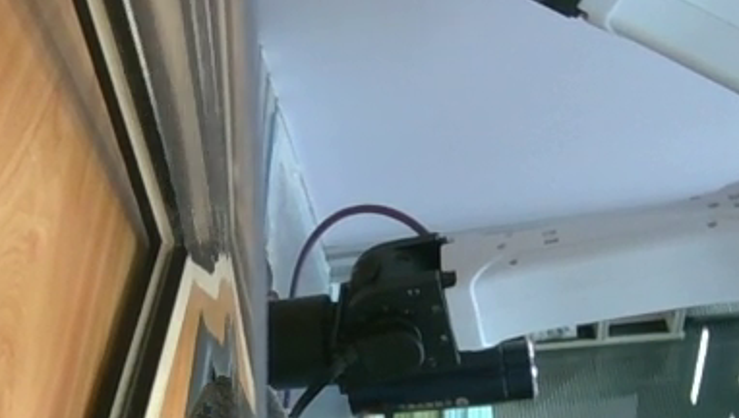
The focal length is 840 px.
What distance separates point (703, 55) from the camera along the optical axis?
0.44 m

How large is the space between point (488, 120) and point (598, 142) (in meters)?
0.11

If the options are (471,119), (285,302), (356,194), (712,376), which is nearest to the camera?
(285,302)

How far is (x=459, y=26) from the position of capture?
2.505 feet

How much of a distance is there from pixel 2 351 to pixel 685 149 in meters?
0.74

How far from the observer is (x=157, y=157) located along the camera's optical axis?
0.40 meters

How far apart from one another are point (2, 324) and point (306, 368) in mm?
274

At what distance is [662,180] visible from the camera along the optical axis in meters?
0.90

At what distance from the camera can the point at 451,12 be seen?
753 millimetres

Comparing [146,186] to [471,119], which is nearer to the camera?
[146,186]

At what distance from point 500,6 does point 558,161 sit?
0.19 meters

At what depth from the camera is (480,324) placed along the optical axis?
52.7 cm

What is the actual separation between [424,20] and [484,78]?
84 millimetres

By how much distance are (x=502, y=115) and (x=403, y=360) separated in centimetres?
37.1

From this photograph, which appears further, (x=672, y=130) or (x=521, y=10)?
(x=672, y=130)

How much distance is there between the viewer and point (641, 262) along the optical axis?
50.4cm

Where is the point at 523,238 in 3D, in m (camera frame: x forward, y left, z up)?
(0.535, -0.092, -0.020)

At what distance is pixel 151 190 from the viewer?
40.5cm

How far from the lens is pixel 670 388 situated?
15.612 ft

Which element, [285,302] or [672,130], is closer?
[285,302]

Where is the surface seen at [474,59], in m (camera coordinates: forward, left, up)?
(0.788, -0.090, 0.132)

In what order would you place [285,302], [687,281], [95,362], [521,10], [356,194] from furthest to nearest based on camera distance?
[356,194] → [521,10] → [285,302] → [687,281] → [95,362]

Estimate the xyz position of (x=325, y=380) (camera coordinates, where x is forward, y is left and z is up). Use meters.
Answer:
(0.541, 0.029, -0.112)
